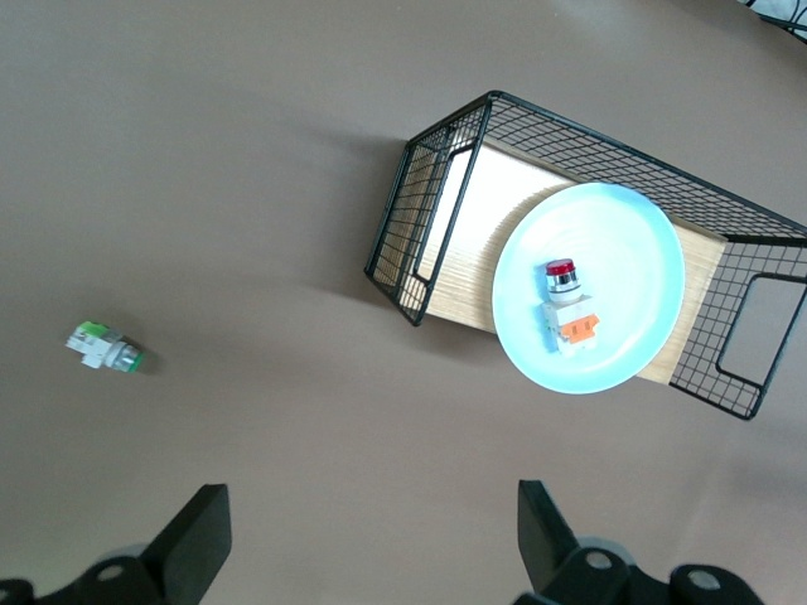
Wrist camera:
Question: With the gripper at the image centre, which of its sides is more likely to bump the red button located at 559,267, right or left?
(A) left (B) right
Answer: B

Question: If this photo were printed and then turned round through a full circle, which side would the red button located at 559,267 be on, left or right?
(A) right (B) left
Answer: A

